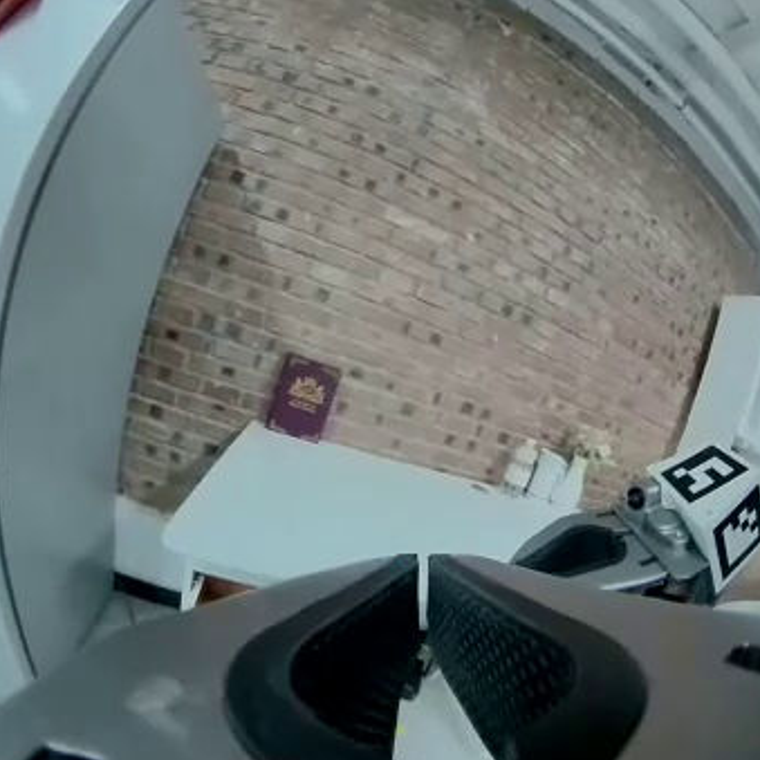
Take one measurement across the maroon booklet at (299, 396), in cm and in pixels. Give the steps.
Physical span ≈ 15.3 cm
Endpoints: (277, 389), (330, 407)
Span in the image = √((330 − 277)² + (407 − 389)²) = 56 px
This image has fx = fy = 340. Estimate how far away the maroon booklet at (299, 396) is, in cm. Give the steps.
Depth = focal length × physical span ÷ span in the image = 340 × 15.3 ÷ 56 = 92.9 cm
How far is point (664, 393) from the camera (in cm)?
134.7
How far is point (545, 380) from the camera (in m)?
1.151
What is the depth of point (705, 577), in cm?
17.0
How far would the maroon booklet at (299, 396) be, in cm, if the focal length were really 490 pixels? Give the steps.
Depth = focal length × physical span ÷ span in the image = 490 × 15.3 ÷ 56 = 133.9 cm
